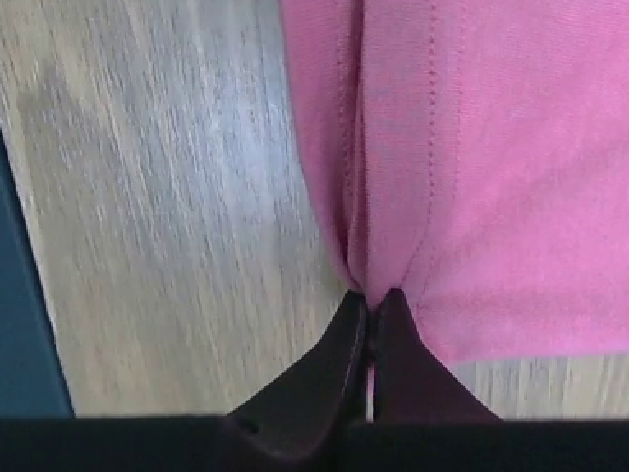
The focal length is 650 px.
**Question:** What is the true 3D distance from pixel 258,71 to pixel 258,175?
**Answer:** 2.6 centimeters

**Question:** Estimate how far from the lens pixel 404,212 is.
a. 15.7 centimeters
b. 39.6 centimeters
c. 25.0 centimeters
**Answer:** a

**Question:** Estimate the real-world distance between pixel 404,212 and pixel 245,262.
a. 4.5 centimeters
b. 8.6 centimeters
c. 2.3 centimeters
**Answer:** a

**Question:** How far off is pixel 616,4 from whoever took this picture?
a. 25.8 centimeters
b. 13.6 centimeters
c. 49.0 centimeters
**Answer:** b

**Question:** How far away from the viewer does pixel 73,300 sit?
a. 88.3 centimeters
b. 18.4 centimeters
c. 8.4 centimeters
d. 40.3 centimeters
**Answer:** b

